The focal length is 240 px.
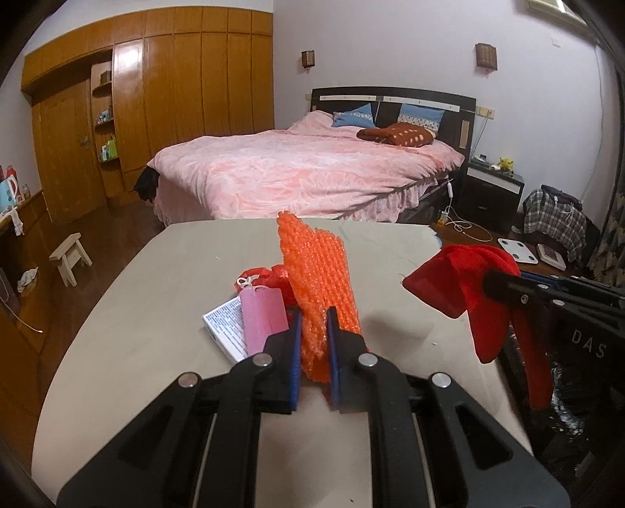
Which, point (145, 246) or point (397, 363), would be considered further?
point (145, 246)

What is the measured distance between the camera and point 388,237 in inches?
16.56

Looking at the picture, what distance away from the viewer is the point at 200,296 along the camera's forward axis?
0.296 metres

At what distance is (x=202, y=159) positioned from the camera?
0.868 meters

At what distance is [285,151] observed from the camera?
1.072m

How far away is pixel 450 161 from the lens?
1.451m

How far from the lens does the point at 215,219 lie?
1.890 ft

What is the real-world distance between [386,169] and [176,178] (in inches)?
33.83

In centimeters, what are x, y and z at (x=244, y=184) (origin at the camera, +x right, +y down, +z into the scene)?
(-19.4, -20.0, 62.9)

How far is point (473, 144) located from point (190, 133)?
10.347ft

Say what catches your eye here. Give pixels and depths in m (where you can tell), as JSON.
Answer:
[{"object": "nightstand", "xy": [492, 192], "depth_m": 1.393}, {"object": "red plastic bag", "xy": [273, 273], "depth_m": 0.261}, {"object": "small stool", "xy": [70, 254]}, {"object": "grey table", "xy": [156, 312], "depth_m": 0.266}, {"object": "pink tag", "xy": [261, 317], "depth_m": 0.199}, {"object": "pink bed", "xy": [305, 172], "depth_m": 0.728}]

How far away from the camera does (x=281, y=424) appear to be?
166 millimetres

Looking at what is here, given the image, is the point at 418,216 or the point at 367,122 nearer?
the point at 418,216

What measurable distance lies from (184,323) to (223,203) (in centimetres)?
40.2

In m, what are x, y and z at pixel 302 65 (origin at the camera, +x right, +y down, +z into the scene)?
(-0.160, -2.509, 2.417)

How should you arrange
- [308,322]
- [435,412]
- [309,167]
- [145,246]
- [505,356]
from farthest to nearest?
[309,167] > [145,246] > [505,356] > [308,322] > [435,412]

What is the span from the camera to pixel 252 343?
0.594 feet

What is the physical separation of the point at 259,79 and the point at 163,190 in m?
2.718
